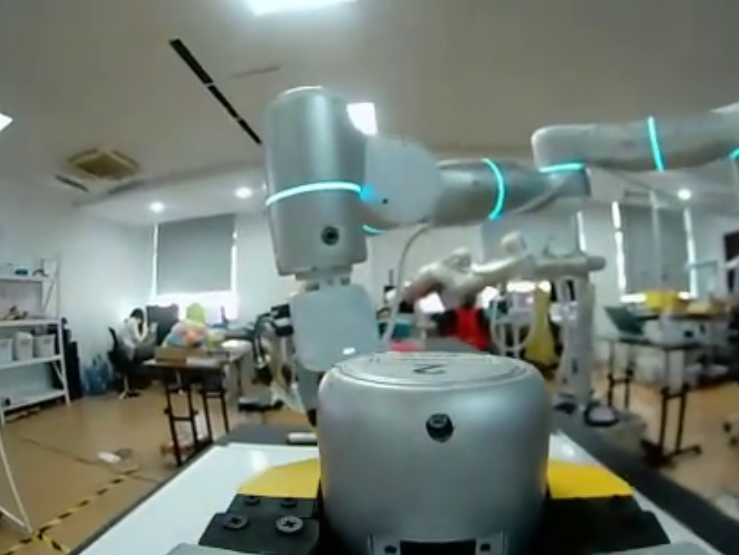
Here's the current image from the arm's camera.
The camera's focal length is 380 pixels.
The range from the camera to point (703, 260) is 140 in.
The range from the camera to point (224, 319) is 184 in.
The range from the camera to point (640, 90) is 87 in.
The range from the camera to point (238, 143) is 138 in.
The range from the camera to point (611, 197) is 165 in.
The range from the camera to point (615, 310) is 84 in.
